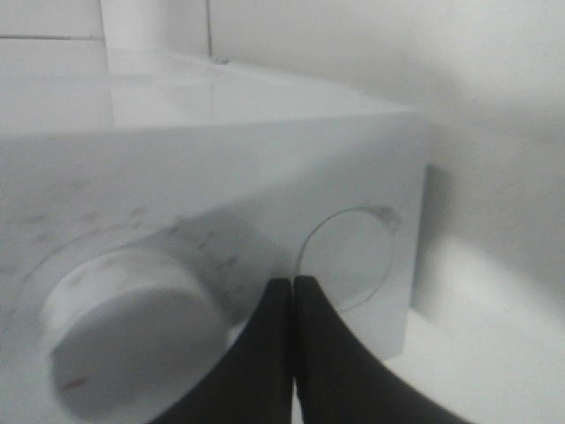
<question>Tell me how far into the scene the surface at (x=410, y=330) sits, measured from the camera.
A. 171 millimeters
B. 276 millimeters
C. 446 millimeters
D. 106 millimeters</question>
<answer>A. 171 millimeters</answer>
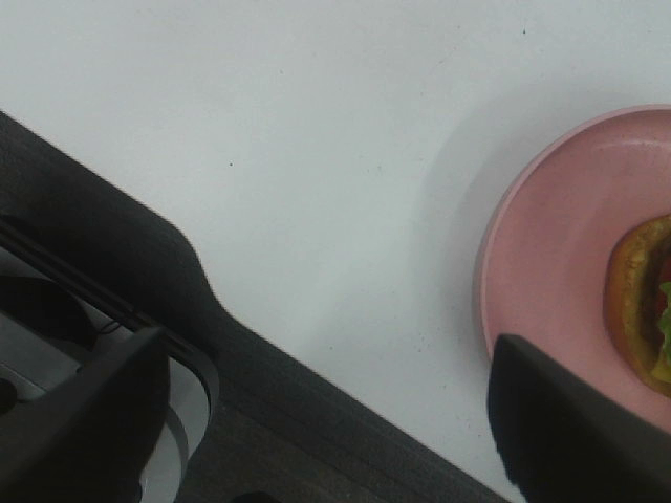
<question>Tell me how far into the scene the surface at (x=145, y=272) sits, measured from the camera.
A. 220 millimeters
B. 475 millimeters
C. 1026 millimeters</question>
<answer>C. 1026 millimeters</answer>
